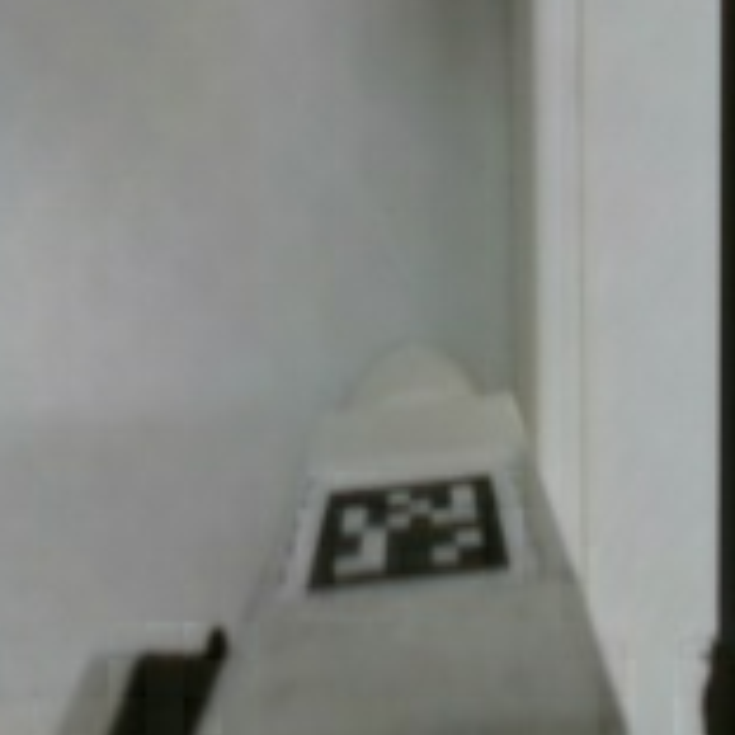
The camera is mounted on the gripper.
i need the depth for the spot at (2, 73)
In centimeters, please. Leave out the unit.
14.0
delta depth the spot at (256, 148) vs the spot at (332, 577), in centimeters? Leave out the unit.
6.3
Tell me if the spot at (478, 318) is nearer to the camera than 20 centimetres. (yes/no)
yes
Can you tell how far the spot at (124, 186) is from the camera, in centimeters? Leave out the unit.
14.1
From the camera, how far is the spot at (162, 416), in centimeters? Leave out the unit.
14.5
